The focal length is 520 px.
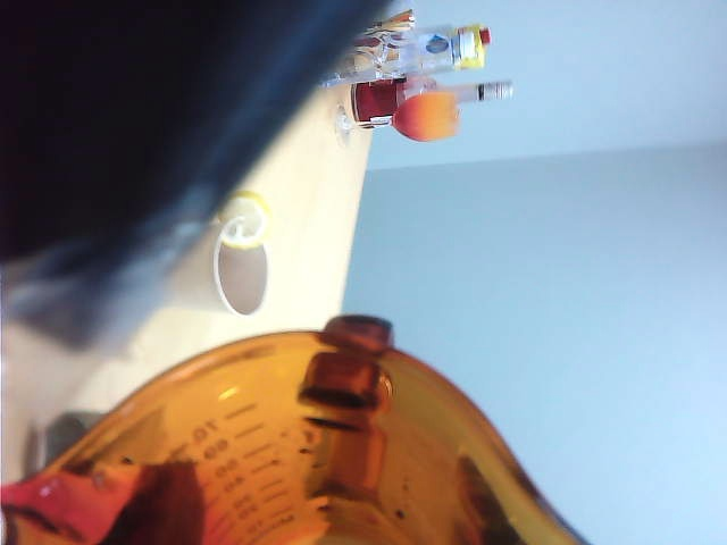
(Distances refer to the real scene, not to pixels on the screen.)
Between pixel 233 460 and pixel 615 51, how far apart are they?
2.16 metres

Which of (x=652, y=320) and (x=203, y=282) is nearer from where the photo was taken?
(x=203, y=282)

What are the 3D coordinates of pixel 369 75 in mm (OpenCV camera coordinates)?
(0, -294, 778)

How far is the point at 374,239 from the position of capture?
7.703 feet

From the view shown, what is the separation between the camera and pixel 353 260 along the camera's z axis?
2.29 m

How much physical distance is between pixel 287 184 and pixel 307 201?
0.222 feet

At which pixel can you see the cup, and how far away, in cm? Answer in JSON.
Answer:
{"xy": [342, 455], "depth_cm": 8.7}

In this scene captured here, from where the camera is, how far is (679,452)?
1.49m

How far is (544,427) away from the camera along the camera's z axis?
5.403 feet

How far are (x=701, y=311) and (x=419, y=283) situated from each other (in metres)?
0.98

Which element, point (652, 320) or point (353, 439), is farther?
point (652, 320)

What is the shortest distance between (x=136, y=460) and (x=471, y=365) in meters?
1.84

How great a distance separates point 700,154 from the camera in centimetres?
210.0

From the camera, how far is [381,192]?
2529 millimetres

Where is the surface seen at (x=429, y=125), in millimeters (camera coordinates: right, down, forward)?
(96, -234, 830)

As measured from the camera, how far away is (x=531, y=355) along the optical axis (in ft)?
5.89

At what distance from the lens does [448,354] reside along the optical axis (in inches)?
74.59

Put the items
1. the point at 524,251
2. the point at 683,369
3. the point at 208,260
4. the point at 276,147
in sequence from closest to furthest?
the point at 208,260 → the point at 276,147 → the point at 683,369 → the point at 524,251
